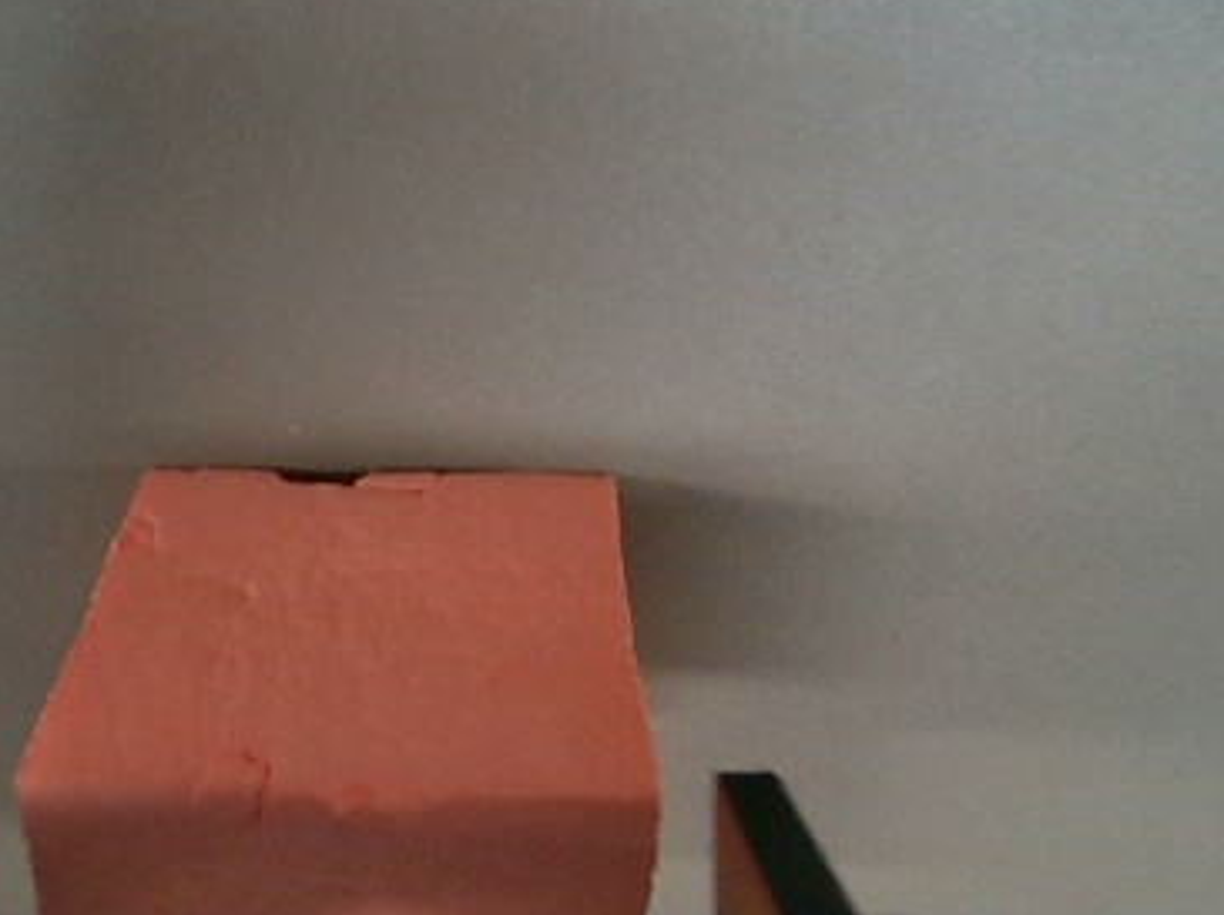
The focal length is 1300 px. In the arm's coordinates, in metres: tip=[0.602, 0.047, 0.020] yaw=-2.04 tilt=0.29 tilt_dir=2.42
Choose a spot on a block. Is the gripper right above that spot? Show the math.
Block: at (343, 796)
Going straight down, the gripper lands at: (345, 805)
Gap right in the image ≈ 0.004 m
Gap up in the image ≈ 0.029 m
Image right, in the arm's axes = (cos(yaw), sin(yaw)) = (cos(-2.04), sin(-2.04)) = (-0.452, -0.892)
Image up, in the arm's axes = (-sin(yaw), cos(yaw)) = (0.892, -0.452)
Move = gap right * image right + gap up * image up = 0.004 * (-0.452, -0.892) + 0.029 * (0.892, -0.452) = (0.024, -0.017) m
Goal = tip + move = (0.602, 0.047) + (0.024, -0.017) = (0.626, 0.030) m
Distance to move = sqrt(0.024^2 + (-0.017)^2) = 0.029 m
Lined up (within 0.02 m)? 0.029 >= 0.02, so no
